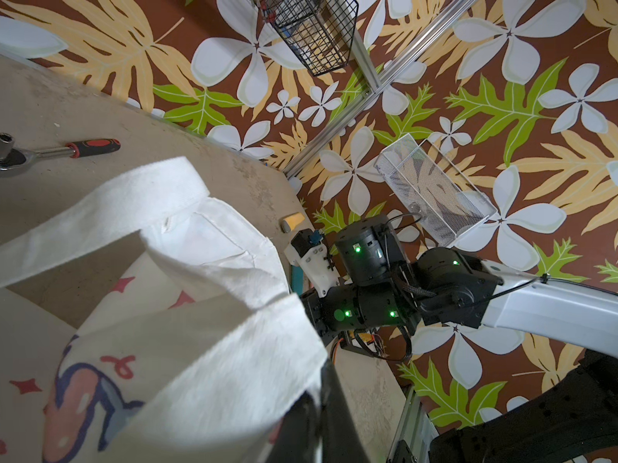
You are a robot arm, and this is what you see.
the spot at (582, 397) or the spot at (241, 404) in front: the spot at (241, 404)
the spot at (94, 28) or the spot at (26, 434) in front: the spot at (26, 434)
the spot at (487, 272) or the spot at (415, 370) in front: the spot at (487, 272)
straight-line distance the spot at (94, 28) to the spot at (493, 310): 639 millimetres
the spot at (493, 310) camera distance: 257 millimetres
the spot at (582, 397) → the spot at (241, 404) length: 436 millimetres
